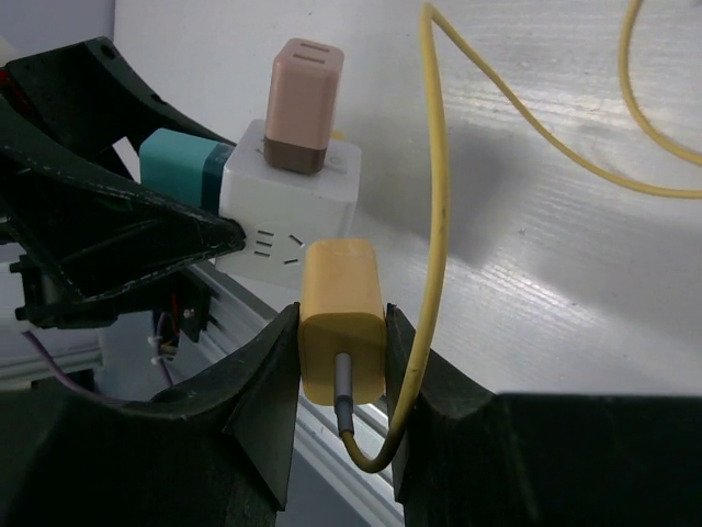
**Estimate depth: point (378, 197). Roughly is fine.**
12 inches

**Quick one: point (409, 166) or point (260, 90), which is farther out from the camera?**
point (260, 90)

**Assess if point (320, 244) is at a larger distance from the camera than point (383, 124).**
no

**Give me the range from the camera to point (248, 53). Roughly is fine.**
16 inches

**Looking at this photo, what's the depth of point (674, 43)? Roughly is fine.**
7 inches

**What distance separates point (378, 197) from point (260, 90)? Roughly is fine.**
7 inches

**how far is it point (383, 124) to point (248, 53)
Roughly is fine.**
8 inches

